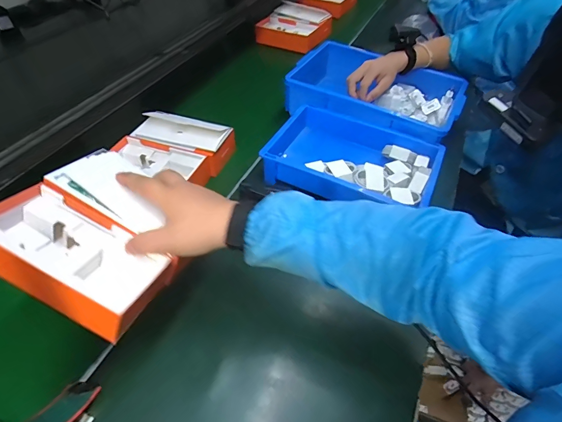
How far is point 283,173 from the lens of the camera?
0.670 m

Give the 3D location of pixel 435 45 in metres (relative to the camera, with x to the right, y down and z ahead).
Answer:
(0.418, -0.446, 0.952)

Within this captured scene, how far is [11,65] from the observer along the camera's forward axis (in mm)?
1244

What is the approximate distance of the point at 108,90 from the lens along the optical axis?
922 millimetres

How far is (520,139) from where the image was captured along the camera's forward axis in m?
0.459

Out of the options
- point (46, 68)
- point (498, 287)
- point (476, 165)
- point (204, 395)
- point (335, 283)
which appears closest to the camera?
point (498, 287)

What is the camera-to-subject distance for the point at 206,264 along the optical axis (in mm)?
501

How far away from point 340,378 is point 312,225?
0.777 ft

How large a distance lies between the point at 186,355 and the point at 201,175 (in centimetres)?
35.8

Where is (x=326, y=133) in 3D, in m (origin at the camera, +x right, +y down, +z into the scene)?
(0.102, -0.174, 0.794)

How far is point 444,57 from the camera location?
0.930 m

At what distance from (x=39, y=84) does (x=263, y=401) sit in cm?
143.0

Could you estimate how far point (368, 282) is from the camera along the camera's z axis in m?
0.375

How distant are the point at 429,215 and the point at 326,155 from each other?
1.521ft

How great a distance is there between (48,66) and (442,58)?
1.365 m

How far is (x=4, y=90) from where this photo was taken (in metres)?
1.201

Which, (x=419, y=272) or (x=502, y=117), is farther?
(x=502, y=117)

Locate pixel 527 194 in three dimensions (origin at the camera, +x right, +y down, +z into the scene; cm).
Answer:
(52.3, -3.5, 74.9)

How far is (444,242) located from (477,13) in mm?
1154

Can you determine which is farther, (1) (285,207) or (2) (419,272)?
(1) (285,207)

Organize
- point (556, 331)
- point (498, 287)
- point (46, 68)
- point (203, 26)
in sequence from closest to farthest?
point (556, 331) < point (498, 287) < point (203, 26) < point (46, 68)

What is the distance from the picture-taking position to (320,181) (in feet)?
2.069

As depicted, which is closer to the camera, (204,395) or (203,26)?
(204,395)
